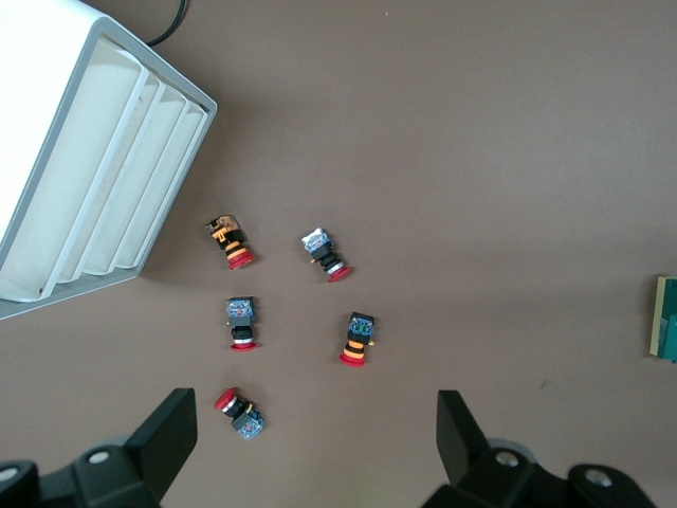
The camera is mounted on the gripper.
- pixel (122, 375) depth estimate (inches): 25
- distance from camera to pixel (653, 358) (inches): 25
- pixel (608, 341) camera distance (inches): 25
